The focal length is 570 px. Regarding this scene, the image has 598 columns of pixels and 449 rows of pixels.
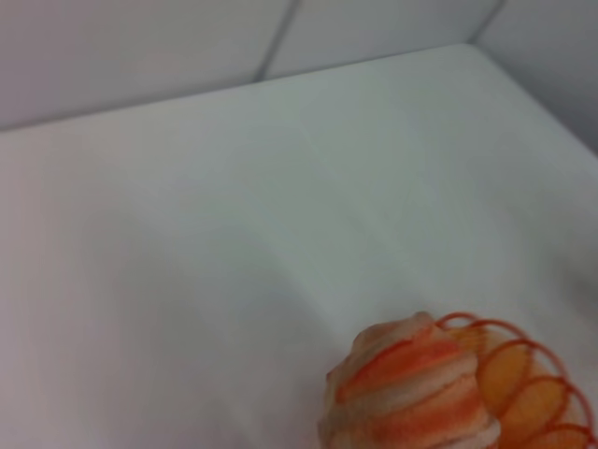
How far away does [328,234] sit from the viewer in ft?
1.33

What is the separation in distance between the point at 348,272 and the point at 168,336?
0.14 metres

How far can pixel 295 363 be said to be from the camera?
0.33 metres

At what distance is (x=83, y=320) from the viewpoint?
288mm

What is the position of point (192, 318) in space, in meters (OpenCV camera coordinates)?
(-0.055, 0.051, 0.317)

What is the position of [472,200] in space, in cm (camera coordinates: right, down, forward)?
(16.1, -2.4, 51.5)

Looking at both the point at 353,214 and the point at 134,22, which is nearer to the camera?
the point at 134,22

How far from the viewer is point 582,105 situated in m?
0.75

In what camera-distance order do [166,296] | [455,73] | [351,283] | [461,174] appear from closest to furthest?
1. [166,296]
2. [351,283]
3. [461,174]
4. [455,73]

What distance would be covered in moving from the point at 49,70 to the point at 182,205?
0.11m

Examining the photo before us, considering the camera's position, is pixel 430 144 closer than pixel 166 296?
No

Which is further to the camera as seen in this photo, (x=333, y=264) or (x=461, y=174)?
(x=461, y=174)

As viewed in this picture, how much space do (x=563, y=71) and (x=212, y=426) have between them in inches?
26.59

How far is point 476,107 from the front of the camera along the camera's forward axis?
0.64 m

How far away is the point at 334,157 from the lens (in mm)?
466

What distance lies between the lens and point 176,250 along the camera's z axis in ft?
1.11

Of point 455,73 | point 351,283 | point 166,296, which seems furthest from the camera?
point 455,73

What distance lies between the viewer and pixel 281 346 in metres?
0.33

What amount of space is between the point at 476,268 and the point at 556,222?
15.2 cm

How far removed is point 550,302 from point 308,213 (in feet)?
0.72

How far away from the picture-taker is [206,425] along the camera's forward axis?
28.3 centimetres

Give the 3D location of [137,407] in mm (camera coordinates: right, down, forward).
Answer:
(-74, 86, 274)

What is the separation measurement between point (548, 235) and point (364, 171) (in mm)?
196
